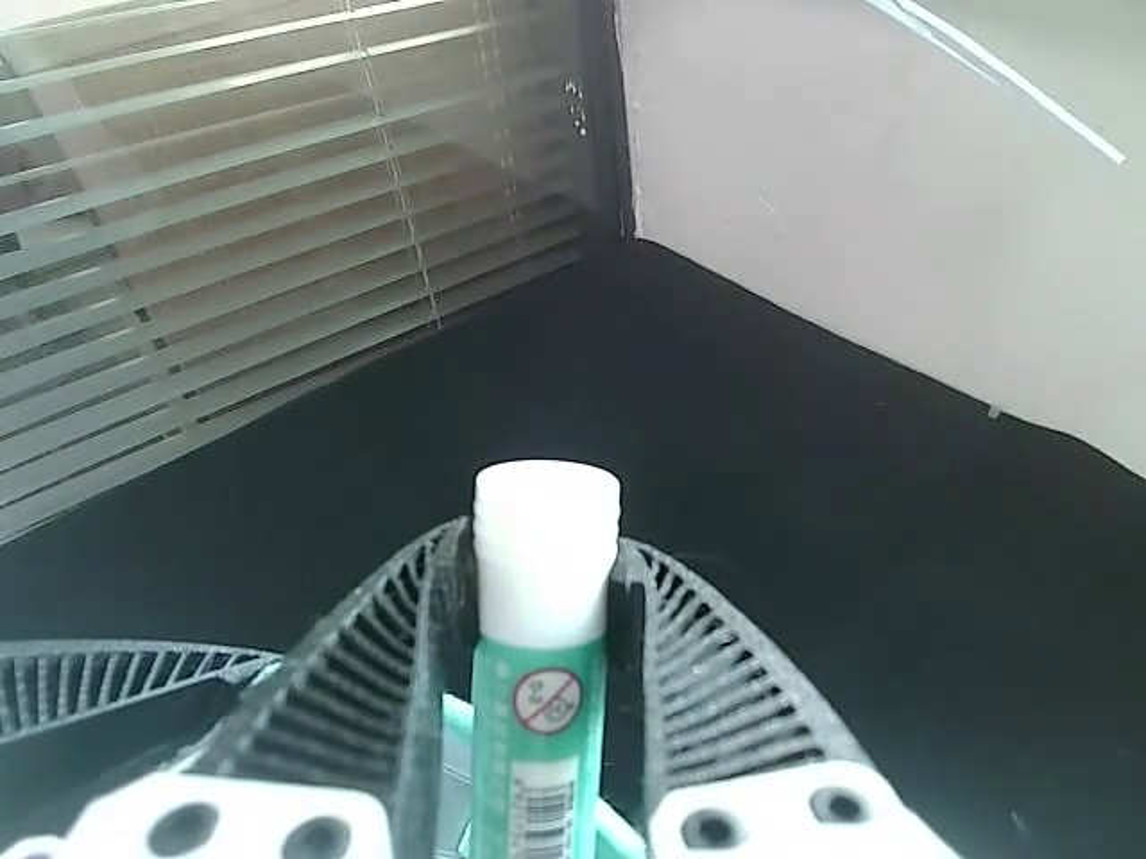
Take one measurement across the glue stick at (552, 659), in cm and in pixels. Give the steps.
True size ~ 1.9 cm
Edge pixels: (475, 659), (604, 660)
Apparent size = sqrt((604 - 475)**2 + (660 - 659)**2) = 129 px
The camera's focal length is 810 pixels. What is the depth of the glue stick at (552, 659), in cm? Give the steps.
Depth = focal length * true size / apparent size = 810 * 1.9 / 129 = 11.9 cm
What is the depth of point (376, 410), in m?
0.706
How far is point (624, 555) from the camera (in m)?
0.119
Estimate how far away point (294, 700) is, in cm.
9.0
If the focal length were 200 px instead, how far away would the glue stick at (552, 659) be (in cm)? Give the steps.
Depth = focal length * true size / apparent size = 200 * 1.9 / 129 = 2.9 cm
